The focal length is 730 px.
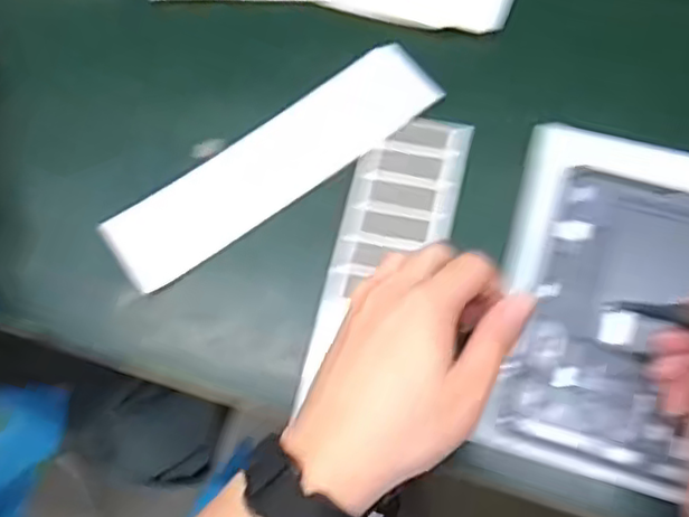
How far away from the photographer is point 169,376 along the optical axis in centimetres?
44.8

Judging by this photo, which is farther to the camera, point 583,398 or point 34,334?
point 34,334

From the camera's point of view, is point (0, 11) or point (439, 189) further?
point (0, 11)

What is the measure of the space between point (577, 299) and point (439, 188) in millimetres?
107

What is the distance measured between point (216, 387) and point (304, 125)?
0.173m

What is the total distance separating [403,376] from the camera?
32.4 centimetres

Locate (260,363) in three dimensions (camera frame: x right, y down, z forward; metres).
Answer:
(-0.048, 0.059, 0.433)

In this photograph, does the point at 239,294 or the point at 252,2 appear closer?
the point at 239,294

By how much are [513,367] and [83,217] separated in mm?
281

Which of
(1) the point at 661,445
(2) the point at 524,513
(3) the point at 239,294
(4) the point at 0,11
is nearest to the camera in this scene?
(1) the point at 661,445

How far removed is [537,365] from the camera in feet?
1.340

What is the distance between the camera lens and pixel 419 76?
47.8 cm

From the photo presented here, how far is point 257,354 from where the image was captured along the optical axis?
0.435m

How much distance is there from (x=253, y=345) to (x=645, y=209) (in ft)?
0.813

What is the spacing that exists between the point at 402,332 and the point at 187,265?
17.8 cm

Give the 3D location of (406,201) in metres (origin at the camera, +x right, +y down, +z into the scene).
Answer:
(0.040, -0.037, 0.456)

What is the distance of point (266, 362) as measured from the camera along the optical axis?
1.420 feet

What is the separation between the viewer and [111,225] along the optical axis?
0.468 m

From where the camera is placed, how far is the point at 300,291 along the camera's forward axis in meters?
0.442

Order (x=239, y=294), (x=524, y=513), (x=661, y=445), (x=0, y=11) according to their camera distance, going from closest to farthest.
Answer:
(x=661, y=445) → (x=239, y=294) → (x=0, y=11) → (x=524, y=513)

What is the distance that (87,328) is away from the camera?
17.81 inches

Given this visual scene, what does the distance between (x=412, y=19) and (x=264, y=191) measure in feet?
0.521

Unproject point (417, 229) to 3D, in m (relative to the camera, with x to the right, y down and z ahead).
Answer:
(0.046, -0.019, 0.450)
